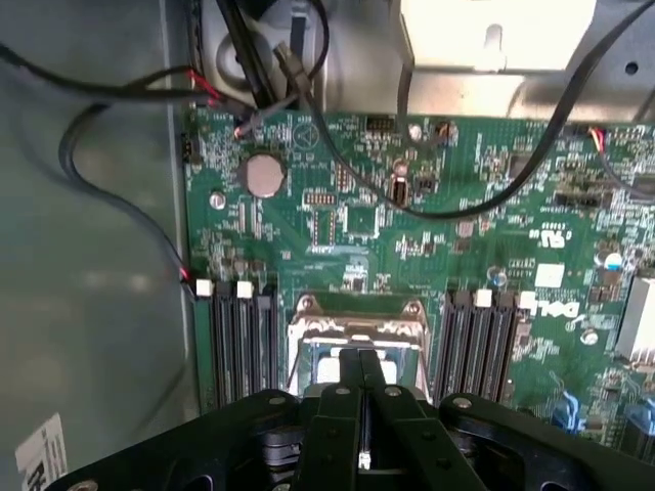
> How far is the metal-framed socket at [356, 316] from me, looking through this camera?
~21.6 cm.
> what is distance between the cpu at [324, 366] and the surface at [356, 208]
~8.8 cm.
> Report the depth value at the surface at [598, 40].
~18.5 cm.
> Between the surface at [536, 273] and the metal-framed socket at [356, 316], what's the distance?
~9.5 cm.
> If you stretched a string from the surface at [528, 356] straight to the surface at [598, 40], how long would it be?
~16.0 cm.
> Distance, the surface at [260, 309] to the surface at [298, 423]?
~11.9 cm.
